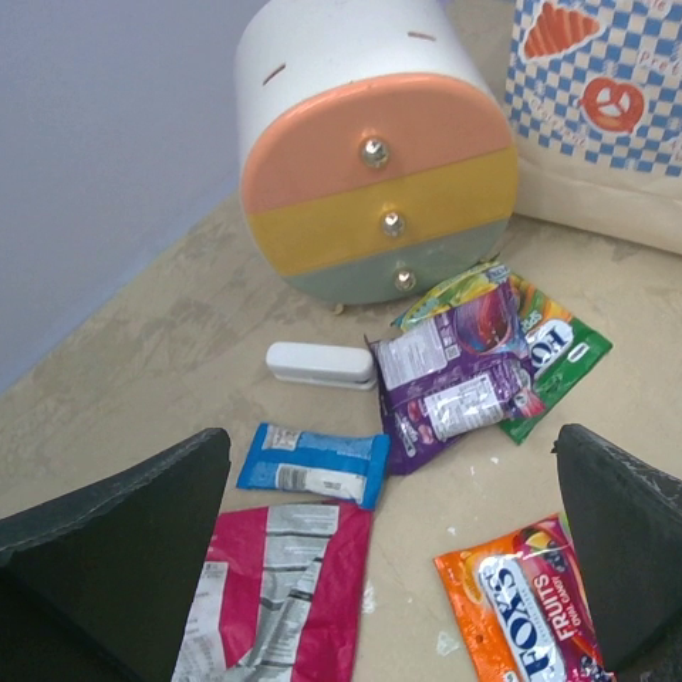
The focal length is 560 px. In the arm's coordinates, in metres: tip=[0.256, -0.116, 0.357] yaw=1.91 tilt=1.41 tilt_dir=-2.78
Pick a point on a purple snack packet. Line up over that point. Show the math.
Purple snack packet: at (453, 377)
Where the gripper would land: (469, 609)
Error right in the picture ≈ -0.002 m
Error up in the picture ≈ 0.180 m
Picture right, in the arm's axes = (cos(yaw), sin(yaw)) = (cos(1.91), sin(1.91)) = (-0.333, 0.943)
Picture up, in the arm's axes = (-sin(yaw), cos(yaw)) = (-0.943, -0.333)
Move = error right · picture right + error up · picture up = -0.002 · (-0.333, 0.943) + 0.180 · (-0.943, -0.333) = (-0.169, -0.062) m
New position = tip + move = (0.256, -0.116) + (-0.169, -0.062) = (0.087, -0.178) m
Distance to move = √((-0.169)² + (-0.062)²) = 0.180 m
Lined up before moving (within 0.02 m)? 0.180 ≥ 0.02, so no
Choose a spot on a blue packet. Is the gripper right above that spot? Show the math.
Blue packet: at (290, 461)
Where the gripper would land: (469, 609)
Error right in the picture ≈ -0.151 m
Error up in the picture ≈ 0.120 m
Picture right, in the arm's axes = (cos(yaw), sin(yaw)) = (cos(1.91), sin(1.91)) = (-0.333, 0.943)
Picture up, in the arm's axes = (-sin(yaw), cos(yaw)) = (-0.943, -0.333)
Move = error right · picture right + error up · picture up = -0.151 · (-0.333, 0.943) + 0.120 · (-0.943, -0.333) = (-0.063, -0.182) m
New position = tip + move = (0.256, -0.116) + (-0.063, -0.182) = (0.193, -0.298) m
Distance to move = √((-0.063)² + (-0.182)²) = 0.193 m
Lined up (within 0.02 m)? 0.193 ≥ 0.02, so no
